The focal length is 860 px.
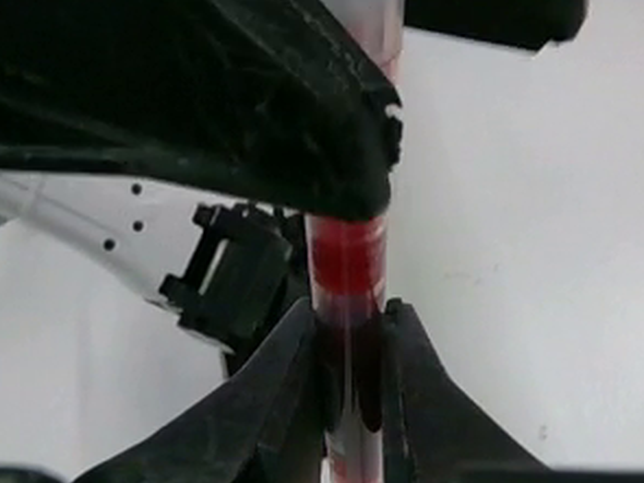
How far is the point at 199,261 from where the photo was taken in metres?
0.52

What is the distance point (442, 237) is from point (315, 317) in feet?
1.62

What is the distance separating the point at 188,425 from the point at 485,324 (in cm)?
49.1

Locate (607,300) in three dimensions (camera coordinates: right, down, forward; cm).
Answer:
(17.8, 3.7, 52.3)

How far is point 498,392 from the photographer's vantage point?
540mm

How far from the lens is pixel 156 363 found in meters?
0.72

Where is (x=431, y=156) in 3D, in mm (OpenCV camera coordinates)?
(85, -66, 656)

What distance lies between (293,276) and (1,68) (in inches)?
18.06

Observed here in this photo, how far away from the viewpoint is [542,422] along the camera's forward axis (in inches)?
20.28

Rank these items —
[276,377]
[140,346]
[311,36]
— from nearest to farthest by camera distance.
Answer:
[311,36] < [276,377] < [140,346]

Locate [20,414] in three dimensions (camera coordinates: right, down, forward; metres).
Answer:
(-0.270, 0.155, 0.799)

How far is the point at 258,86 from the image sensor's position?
0.267 ft

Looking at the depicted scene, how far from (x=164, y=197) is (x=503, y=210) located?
235 mm

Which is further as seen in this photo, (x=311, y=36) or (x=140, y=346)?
(x=140, y=346)

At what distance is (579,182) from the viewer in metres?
0.57

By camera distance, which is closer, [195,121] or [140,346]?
[195,121]

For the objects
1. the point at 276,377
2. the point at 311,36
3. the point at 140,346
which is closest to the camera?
the point at 311,36

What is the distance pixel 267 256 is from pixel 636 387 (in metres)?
0.23

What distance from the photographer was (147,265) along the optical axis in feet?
1.67

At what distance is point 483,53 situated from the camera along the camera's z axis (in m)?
0.67

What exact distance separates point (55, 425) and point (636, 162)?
52.9 centimetres

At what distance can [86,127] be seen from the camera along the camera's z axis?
0.10 metres
